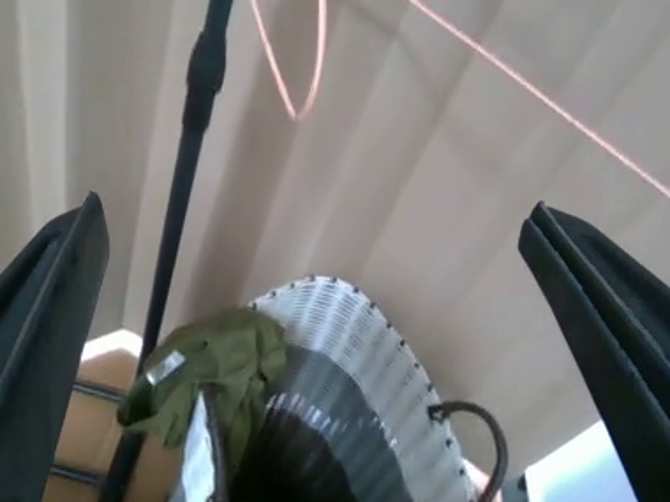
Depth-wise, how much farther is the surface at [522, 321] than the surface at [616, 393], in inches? 33.3in
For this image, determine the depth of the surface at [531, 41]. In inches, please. 26.9in
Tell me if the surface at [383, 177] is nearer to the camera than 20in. no
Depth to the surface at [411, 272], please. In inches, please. 38.5in
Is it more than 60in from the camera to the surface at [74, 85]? no
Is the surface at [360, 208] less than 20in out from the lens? no
